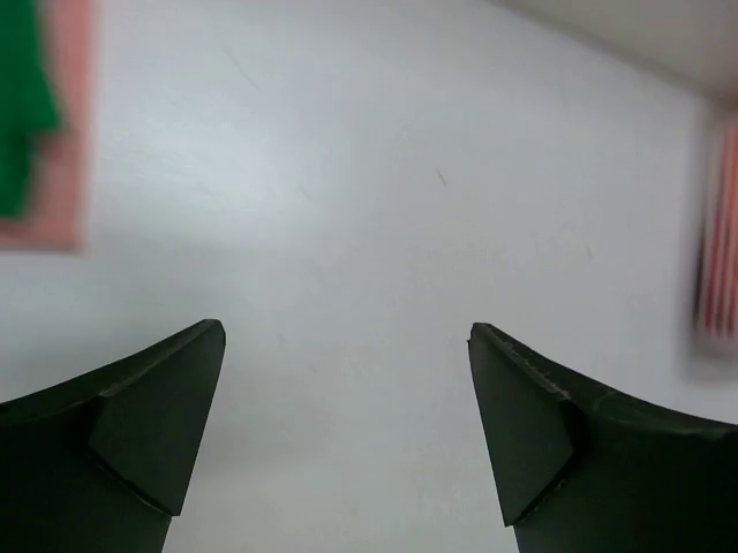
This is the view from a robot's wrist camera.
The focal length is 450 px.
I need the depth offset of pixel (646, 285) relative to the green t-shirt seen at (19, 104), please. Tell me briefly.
10.5 in, approximately.
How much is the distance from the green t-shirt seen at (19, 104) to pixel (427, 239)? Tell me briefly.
Just about 11.5 in.
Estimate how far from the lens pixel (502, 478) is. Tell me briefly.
Somewhere near 4.7 in.
